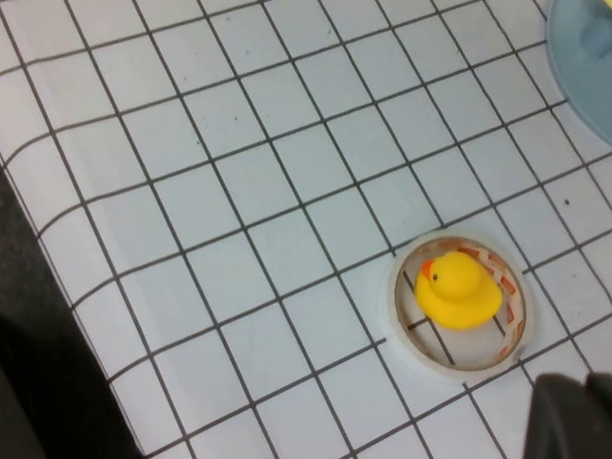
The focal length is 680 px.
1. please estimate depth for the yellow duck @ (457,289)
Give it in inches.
Estimated at 15.2in.
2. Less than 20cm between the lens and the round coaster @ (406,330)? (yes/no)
No.
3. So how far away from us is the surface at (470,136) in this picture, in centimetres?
46.9cm.
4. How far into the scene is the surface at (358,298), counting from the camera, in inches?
Its depth is about 16.3in.
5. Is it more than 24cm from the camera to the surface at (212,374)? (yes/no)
Yes.
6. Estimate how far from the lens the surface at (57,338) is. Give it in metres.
About 1.022m.
